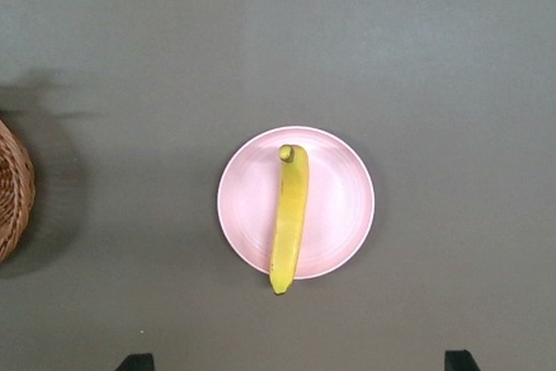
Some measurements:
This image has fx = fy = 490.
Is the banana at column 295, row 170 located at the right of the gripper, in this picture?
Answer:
No
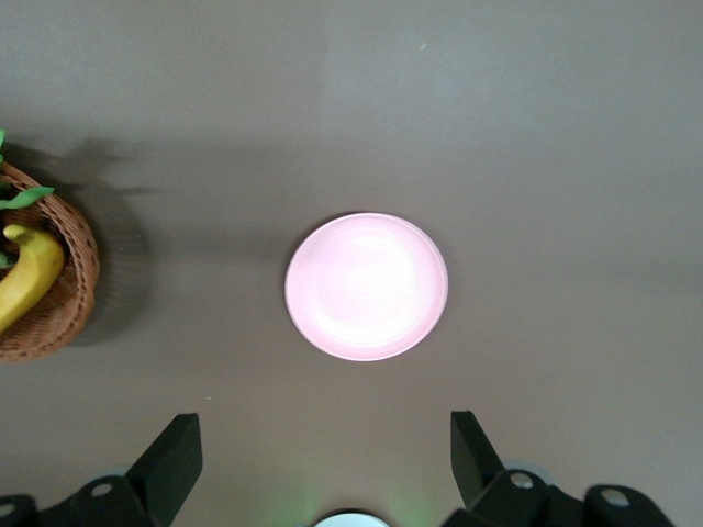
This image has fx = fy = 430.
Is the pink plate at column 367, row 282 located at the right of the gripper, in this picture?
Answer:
Yes
